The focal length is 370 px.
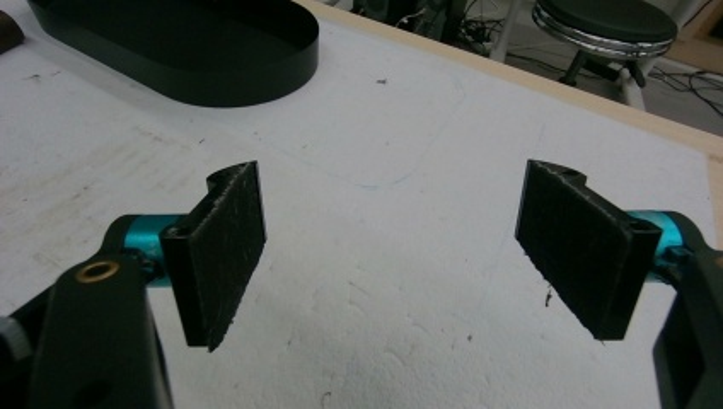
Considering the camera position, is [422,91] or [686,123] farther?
[686,123]

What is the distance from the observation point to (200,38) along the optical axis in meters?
0.355

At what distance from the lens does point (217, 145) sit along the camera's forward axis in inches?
10.05

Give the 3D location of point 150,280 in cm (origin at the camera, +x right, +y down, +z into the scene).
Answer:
(-4.4, 1.6, 7.8)

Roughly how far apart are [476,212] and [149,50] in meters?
0.316

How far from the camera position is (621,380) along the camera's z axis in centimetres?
17.0

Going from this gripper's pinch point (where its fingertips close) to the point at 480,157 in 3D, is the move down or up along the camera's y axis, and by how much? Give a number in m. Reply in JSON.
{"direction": "up", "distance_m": 0.040}

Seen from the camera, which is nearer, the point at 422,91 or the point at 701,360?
the point at 701,360

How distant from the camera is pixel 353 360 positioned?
16.6cm

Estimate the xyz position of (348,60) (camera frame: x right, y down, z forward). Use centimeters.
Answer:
(-1.1, -13.5, 34.9)

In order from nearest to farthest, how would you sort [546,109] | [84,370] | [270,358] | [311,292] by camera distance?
[84,370], [270,358], [311,292], [546,109]

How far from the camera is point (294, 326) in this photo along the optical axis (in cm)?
17.4

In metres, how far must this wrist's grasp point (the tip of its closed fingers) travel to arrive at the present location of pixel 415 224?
0.113

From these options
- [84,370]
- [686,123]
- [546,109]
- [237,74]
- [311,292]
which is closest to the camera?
[84,370]

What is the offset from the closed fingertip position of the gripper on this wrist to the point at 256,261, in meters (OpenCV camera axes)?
(-0.040, 0.011, -0.001)

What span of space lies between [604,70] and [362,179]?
1.999 m

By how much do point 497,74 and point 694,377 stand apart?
34.6 cm

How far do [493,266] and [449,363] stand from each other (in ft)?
0.208

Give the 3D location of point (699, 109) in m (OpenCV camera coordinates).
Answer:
(1.459, -0.406, 1.585)

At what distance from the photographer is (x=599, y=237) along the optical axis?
8.2 cm

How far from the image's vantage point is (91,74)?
0.301 m

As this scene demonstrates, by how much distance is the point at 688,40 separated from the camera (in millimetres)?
1811

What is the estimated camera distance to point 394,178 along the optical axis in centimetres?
24.8

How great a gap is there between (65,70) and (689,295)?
1.316ft

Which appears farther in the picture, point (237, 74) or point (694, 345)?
point (237, 74)

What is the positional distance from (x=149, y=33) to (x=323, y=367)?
0.355 metres

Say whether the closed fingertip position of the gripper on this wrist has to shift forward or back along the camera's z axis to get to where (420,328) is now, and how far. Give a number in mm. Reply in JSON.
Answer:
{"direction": "forward", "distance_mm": 67}
